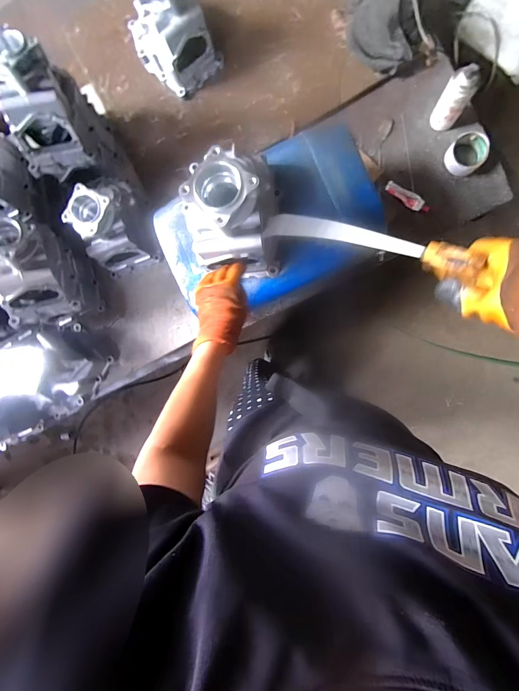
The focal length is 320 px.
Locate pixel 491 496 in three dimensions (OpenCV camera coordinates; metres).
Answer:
(0.156, 0.102, 0.217)

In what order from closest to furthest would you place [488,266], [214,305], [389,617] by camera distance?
[389,617]
[488,266]
[214,305]

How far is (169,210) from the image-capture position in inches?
27.91

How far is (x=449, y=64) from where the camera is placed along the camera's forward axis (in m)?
0.82

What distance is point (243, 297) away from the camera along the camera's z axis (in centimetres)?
52.8

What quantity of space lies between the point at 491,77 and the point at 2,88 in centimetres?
126.6

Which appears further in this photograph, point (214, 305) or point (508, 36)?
point (508, 36)

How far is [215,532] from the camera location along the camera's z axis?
18.4 cm

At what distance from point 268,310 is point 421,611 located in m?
0.78

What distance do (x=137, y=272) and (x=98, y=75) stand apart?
56.9 centimetres

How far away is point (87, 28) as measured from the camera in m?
0.91

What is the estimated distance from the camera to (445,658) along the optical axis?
131mm

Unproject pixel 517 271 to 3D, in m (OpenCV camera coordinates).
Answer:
(0.215, -0.062, 0.270)

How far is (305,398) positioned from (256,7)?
106.9cm

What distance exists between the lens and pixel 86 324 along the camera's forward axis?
926mm

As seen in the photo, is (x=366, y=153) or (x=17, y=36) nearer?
(x=17, y=36)

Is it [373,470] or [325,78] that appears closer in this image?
[373,470]

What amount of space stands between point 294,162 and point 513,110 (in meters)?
1.05

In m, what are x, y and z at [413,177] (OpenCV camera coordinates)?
(0.406, -0.443, 0.850)

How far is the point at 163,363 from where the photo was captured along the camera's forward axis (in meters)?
0.93

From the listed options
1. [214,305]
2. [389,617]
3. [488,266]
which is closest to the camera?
[389,617]

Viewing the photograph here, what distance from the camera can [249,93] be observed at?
88.2 cm

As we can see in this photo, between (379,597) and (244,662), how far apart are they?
6.6 centimetres
